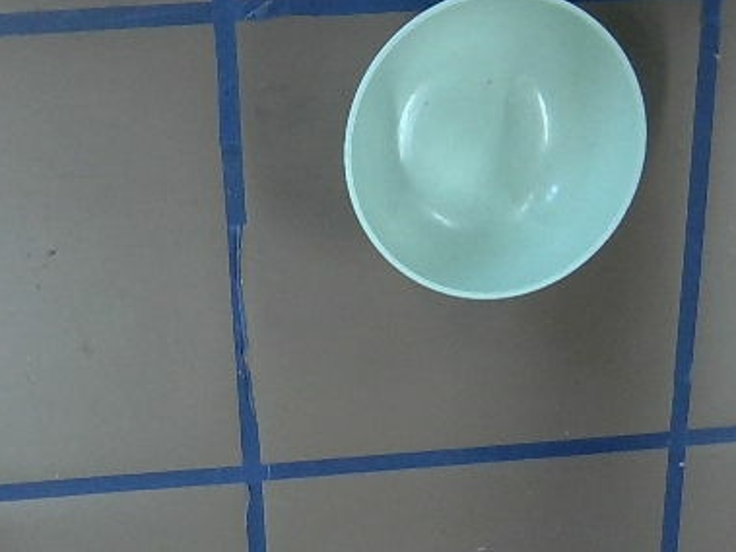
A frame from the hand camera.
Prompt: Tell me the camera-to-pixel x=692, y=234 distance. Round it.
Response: It's about 49 cm away.

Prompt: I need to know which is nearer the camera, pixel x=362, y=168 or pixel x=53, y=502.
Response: Looks like pixel x=362, y=168.

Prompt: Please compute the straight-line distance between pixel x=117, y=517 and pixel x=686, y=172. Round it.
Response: Looks like 35 cm.

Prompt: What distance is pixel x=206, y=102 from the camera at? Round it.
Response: 44 cm, roughly.

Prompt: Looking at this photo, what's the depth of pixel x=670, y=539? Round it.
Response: About 54 cm from the camera.

